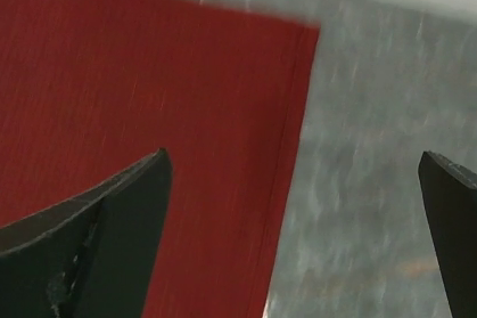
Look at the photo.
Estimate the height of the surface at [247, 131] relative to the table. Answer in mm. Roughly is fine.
The surface at [247, 131] is 0 millimetres above the table.

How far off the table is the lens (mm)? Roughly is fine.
The lens's height over the table is 260 millimetres.

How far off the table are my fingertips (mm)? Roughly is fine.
The tool tip's height over the table is 112 millimetres.

